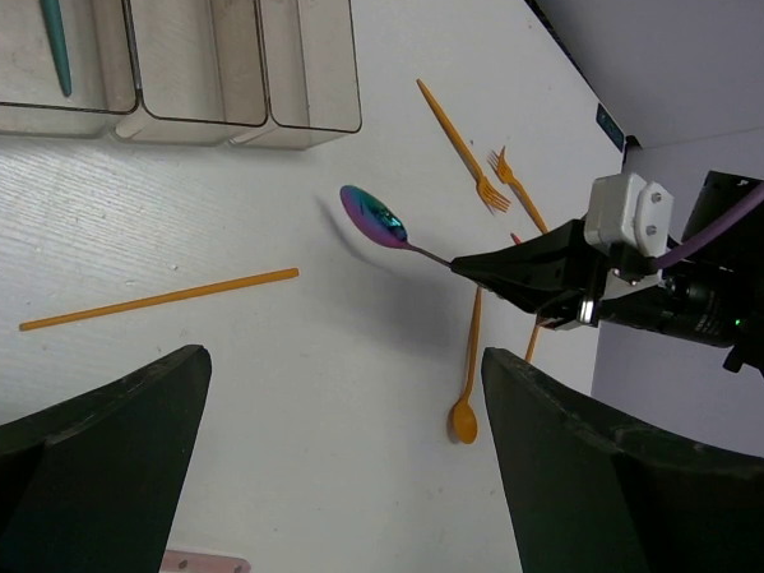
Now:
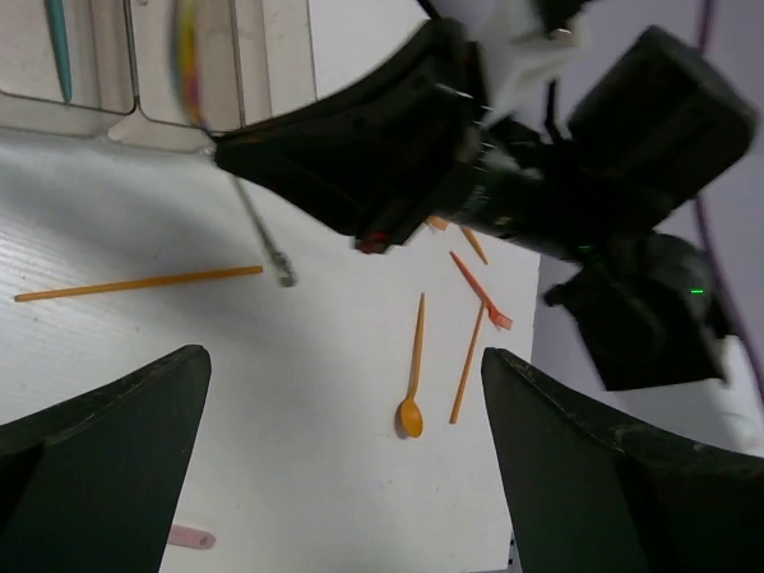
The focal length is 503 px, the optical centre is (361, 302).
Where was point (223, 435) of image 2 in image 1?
[257, 457]
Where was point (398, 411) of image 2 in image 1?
[450, 415]
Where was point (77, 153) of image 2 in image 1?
[81, 157]
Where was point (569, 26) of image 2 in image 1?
moved
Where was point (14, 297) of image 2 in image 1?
[18, 327]
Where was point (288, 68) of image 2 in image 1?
[324, 37]
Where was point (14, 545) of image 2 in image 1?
on the gripper
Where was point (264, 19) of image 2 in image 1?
out of view
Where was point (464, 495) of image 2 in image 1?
hidden
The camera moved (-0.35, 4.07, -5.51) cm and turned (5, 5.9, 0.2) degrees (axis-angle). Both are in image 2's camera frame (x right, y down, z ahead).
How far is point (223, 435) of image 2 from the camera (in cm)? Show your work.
Same point in image 1: (257, 457)
Lens distortion: small
Without the rotation = (257, 457) rotated by (-5, -5.9, -0.2) degrees = (198, 512)
Parallax in y = 512 − 435 = 77 px
Pixels from centre = 512 − 302 = 210 px
Depth = (focal length × move down − pixels from centre × move ahead) ÷ parallax = (503 × 4.07 − 210 × (-5.51)) ÷ 77 = (2047.21 − (-1157.1)) ÷ 77 = 3204.31 ÷ 77 = 41.6 cm
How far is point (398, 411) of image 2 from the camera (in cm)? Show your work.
Same point in image 1: (450, 415)
Lens distortion: small
Without the rotation = (450, 415) rotated by (-5, -5.9, -0.2) degrees = (399, 460)
Parallax in y = 460 − 411 = 49 px
Pixels from centre = 460 − 302 = 158 px
Depth = (focal length × move down − pixels from centre × move ahead) ÷ parallax = (503 × 4.07 − 158 × (-5.51)) ÷ 49 = (2047.21 − (-870.58)) ÷ 49 = 2917.79 ÷ 49 = 59.5 cm
